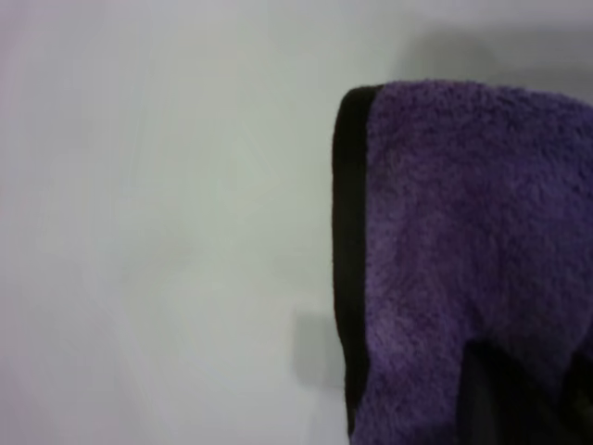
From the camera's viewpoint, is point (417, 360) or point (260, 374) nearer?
point (417, 360)

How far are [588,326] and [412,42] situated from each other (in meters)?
0.10

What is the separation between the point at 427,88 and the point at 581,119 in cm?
3.0

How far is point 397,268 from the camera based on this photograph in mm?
121

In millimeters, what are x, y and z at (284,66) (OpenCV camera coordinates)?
(-2, -51, 181)

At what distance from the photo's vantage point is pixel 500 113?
114mm

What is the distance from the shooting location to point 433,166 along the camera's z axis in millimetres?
117

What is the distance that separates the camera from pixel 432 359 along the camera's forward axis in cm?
12.1

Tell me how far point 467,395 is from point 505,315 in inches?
0.73

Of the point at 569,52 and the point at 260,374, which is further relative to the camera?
the point at 260,374

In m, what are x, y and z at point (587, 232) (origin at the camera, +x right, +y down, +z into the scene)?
(0.059, 0.001, 0.113)

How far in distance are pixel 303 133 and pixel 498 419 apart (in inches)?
4.46

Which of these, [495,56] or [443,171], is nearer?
[443,171]

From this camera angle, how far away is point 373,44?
171 millimetres

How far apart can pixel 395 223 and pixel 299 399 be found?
0.10 metres

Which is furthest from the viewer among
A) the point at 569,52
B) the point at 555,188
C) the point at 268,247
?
the point at 268,247

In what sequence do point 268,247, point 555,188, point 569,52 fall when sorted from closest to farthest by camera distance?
point 555,188 < point 569,52 < point 268,247

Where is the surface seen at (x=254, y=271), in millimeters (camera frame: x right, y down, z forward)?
(-13, 15, 198)

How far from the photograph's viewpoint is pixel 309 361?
19.8cm

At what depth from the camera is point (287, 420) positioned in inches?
8.04

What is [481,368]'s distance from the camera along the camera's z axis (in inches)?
4.35

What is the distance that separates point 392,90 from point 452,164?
20 mm

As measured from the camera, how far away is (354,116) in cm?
12.2
